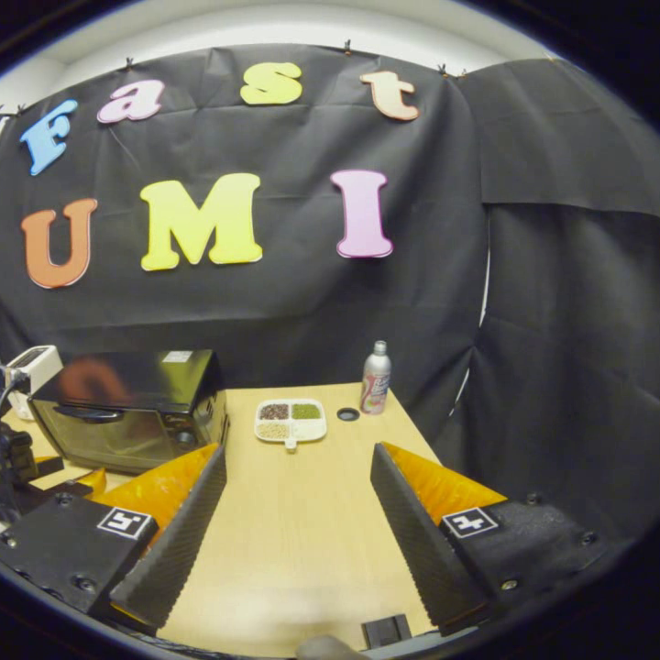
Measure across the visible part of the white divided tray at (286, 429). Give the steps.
Real size ≈ 15.7 cm
Edge pixels: (255, 424), (325, 424)
Apparent size = 325 - 255 = 70 px
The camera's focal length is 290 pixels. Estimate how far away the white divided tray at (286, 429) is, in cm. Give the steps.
Distance = focal length * real size / apparent size = 290 * 15.7 / 70 = 65.0 cm
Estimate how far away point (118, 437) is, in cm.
39.0
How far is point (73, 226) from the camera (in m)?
0.585
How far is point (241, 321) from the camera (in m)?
0.781
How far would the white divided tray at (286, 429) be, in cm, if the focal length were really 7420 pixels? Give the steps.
Distance = focal length * real size / apparent size = 7420 * 15.7 / 70 = 1664.2 cm
